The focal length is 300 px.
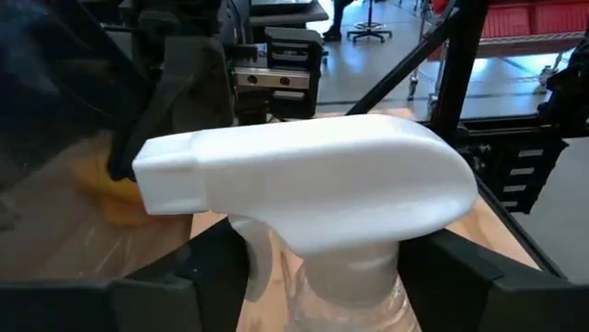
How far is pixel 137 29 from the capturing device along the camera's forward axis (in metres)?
0.168

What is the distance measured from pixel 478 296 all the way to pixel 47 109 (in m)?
0.132

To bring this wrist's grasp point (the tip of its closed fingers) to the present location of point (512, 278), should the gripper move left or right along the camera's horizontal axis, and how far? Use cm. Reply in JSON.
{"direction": "right", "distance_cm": 3.2}

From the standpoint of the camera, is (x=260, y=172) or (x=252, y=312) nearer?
(x=260, y=172)

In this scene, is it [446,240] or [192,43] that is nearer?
[446,240]

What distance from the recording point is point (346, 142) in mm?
67

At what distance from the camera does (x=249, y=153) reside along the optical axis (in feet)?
0.225

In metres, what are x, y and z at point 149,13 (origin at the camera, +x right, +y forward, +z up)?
(-0.083, 0.166, 0.088)

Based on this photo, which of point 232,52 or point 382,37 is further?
point 382,37

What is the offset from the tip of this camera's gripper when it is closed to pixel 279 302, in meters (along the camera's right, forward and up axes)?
(-0.030, 0.226, -0.131)

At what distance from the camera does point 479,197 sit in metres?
0.451

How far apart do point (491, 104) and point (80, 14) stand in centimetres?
260.3

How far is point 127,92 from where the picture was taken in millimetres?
129

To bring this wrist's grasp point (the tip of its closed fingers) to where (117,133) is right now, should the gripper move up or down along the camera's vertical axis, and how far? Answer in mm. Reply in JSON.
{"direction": "up", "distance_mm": 34}

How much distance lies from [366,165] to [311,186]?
14 mm

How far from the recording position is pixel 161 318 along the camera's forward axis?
4.5 centimetres

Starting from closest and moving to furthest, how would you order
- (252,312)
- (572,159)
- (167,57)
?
(167,57) → (252,312) → (572,159)

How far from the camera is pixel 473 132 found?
58.3 cm

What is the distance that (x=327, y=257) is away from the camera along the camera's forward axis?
0.082 m

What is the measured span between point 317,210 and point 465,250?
0.120ft

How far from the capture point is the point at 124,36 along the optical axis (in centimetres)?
16.1

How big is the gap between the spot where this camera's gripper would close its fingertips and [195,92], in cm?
10.2

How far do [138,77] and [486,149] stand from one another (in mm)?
636

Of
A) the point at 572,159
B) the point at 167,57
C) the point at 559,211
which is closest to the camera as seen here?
the point at 167,57

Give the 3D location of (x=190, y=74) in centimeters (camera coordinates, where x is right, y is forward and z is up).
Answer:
(-5.6, 15.5, 5.0)

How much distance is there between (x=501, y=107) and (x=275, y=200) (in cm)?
259.0

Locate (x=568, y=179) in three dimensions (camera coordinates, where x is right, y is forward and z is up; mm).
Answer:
(1453, 1579, -54)
